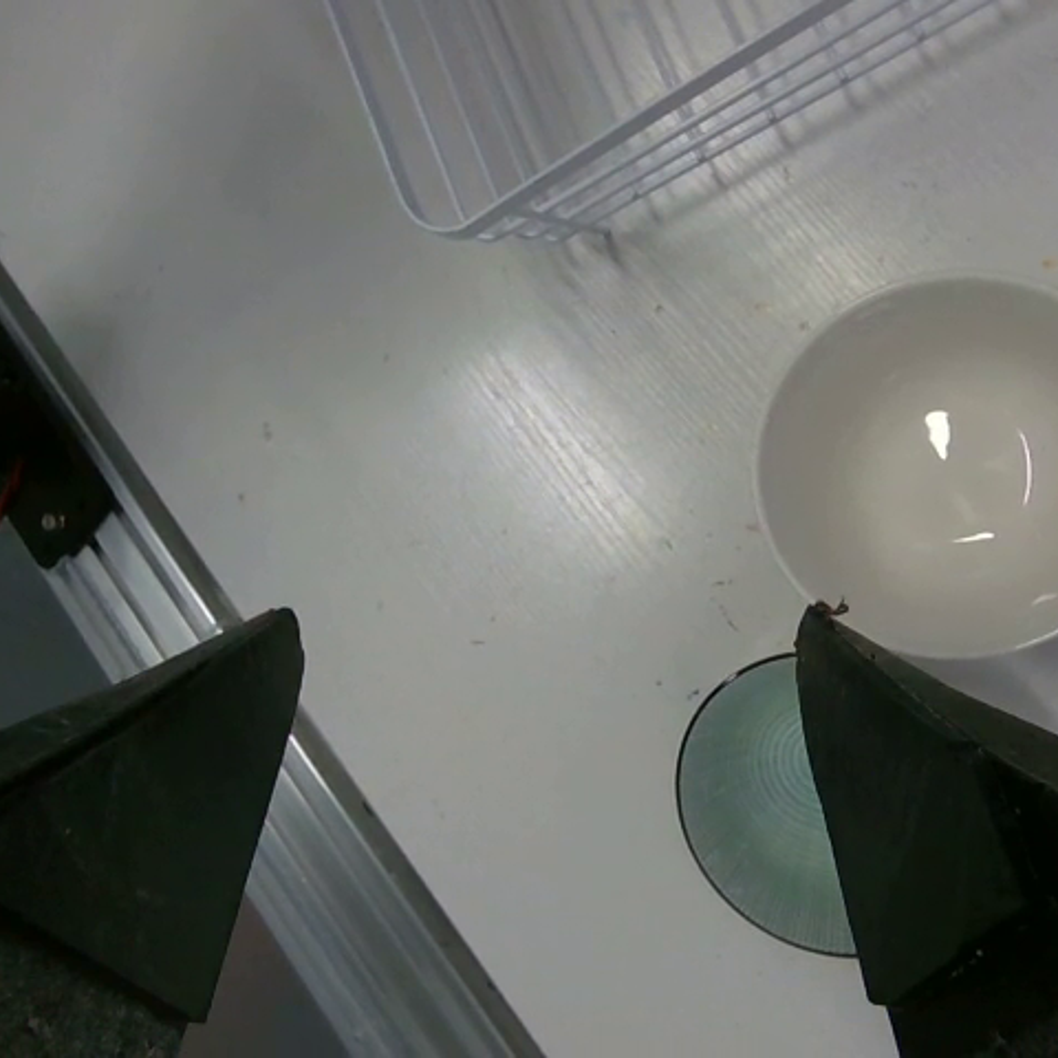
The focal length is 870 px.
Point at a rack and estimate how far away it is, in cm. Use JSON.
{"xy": [530, 120], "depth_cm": 39.9}
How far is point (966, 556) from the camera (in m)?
0.323
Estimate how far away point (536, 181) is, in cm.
27.4
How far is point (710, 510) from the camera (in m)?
0.379
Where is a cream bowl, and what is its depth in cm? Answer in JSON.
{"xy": [966, 452], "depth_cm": 32.6}
